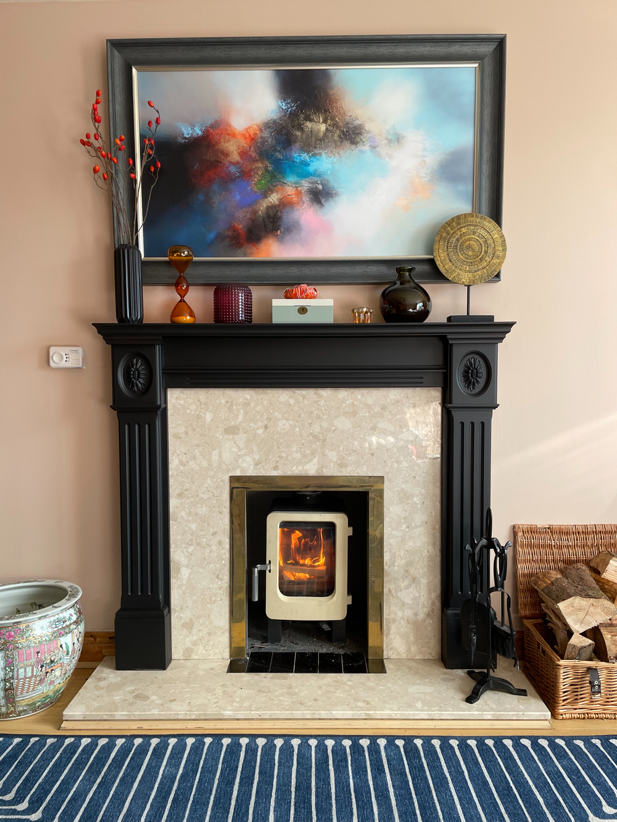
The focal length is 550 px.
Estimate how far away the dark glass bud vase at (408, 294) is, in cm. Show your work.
Endpoints: (405, 266), (405, 322)
Physical span ≈ 21.2 cm
Span in the image = 322 - 266 = 56 px
Distance = focal length * physical span / span in the image = 550 * 21.2 / 56 = 208.2 cm
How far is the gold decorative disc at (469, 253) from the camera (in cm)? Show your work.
Endpoints: (433, 249), (506, 249)
Physical span ≈ 27.7 cm
Span in the image = 506 - 433 = 73 px
Distance = focal length * physical span / span in the image = 550 * 27.7 / 73 = 208.7 cm
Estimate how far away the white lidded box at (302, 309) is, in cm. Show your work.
Endpoints: (272, 310), (333, 310)
Physical span ≈ 23.0 cm
Span in the image = 333 - 272 = 61 px
Distance = focal length * physical span / span in the image = 550 * 23.0 / 61 = 207.4 cm
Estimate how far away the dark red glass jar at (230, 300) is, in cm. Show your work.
Endpoints: (232, 283), (232, 323)
Physical span ≈ 15.2 cm
Span in the image = 323 - 283 = 40 px
Distance = focal length * physical span / span in the image = 550 * 15.2 / 40 = 209.0 cm
